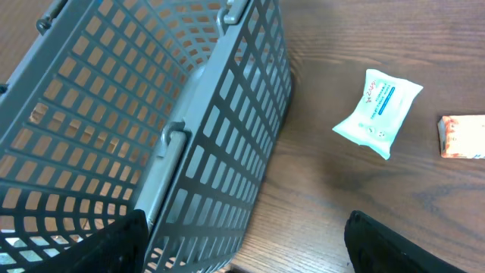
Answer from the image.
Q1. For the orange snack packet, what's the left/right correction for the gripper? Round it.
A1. 0.28 m to the right

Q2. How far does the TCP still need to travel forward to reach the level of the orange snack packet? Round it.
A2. 0.22 m

